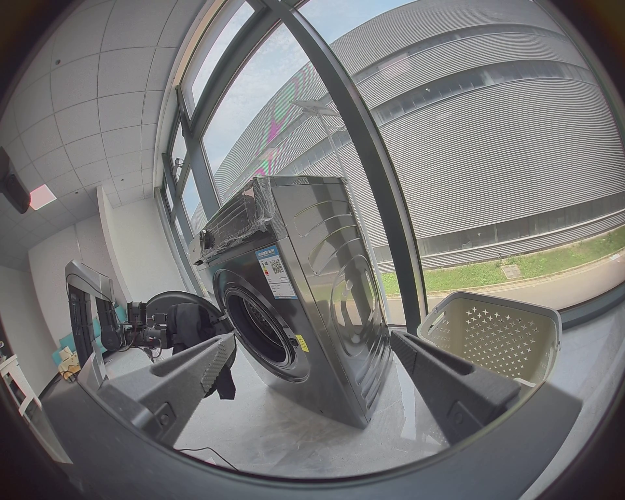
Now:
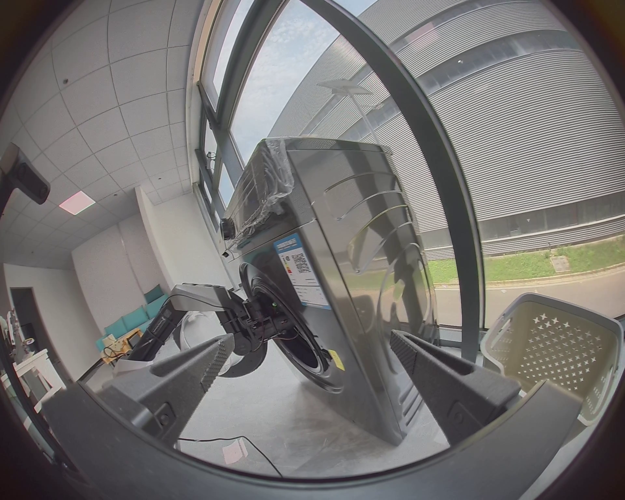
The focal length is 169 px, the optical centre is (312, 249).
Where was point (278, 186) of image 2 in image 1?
[264, 212]
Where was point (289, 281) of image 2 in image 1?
[265, 281]
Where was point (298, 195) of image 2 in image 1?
[277, 219]
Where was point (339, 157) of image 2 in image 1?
[307, 189]
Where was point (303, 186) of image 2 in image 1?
[280, 213]
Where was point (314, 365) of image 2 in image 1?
[283, 360]
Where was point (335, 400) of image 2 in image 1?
[303, 395]
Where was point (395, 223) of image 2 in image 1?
[347, 238]
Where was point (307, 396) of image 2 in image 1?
[275, 397]
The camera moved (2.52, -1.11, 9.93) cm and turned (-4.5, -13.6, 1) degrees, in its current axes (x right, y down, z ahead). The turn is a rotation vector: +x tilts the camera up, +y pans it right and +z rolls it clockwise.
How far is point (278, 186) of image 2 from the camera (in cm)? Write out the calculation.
In image 1: (264, 212)
Lens distortion: small
Corrected for the turn = (264, 212) rotated by (4.5, 13.6, -1) degrees = (304, 200)
Parallax in x = 304 - 278 = 26 px
Pixels from centre = 304 - 312 = -8 px
Depth = (focal length · move right - pixels from centre · move ahead) / parallax = (169 · 2.52 - (-8) · 9.93) / 26 = (425.88 - (-79.44)) / 26 = 505.32 / 26 = 19.4 cm
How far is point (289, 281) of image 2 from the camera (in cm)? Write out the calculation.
In image 1: (265, 281)
Lens distortion: small
Corrected for the turn = (265, 281) rotated by (4.5, 13.6, -1) degrees = (307, 267)
Parallax in x = 307 - 289 = 18 px
Pixels from centre = 307 - 312 = -5 px
Depth = (focal length · move right - pixels from centre · move ahead) / parallax = (169 · 2.52 - (-5) · 9.93) / 18 = (425.88 - (-49.65)) / 18 = 475.53 / 18 = 26.4 cm
